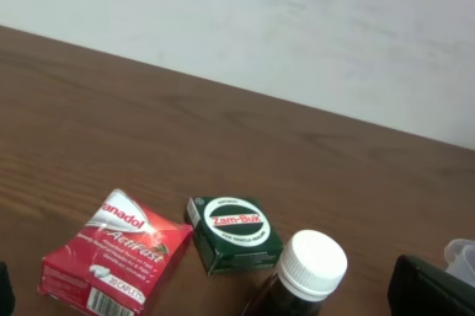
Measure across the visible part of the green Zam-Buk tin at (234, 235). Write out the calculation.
Actual span ≈ 6.7 cm
Edge pixels: (230, 195), (239, 270)
Apparent span = √((239 − 230)² + (270 − 195)²) = 76 px
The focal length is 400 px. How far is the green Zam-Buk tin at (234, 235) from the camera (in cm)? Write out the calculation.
Distance = focal length × actual span / apparent span = 400 × 6.7 / 76 = 35.3 cm
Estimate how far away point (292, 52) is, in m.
0.61
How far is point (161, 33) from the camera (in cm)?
61.1
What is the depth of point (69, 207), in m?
0.34
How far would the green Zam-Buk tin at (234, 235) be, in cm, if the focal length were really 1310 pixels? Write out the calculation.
Distance = focal length × actual span / apparent span = 1310 × 6.7 / 76 = 115.5 cm
